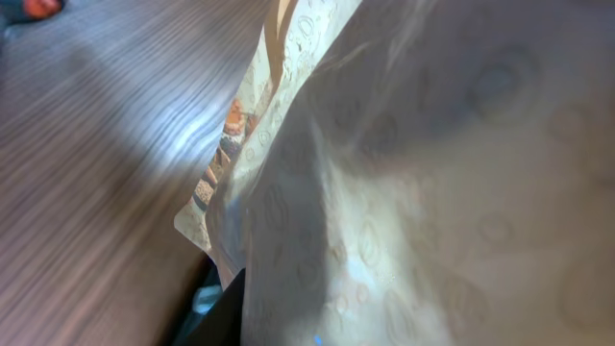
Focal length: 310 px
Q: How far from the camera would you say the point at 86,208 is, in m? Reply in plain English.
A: The camera is separated from the point at 86,208 by 0.250m.
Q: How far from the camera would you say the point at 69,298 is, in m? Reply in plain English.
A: The camera is separated from the point at 69,298 by 0.241m.
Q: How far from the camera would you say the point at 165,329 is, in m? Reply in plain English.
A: The camera is separated from the point at 165,329 by 0.328m.
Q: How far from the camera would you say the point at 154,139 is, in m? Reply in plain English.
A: The camera is separated from the point at 154,139 by 0.305m.
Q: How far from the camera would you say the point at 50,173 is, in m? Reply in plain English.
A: The camera is separated from the point at 50,173 by 0.225m.
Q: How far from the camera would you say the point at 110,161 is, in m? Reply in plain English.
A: The camera is separated from the point at 110,161 by 0.265m.
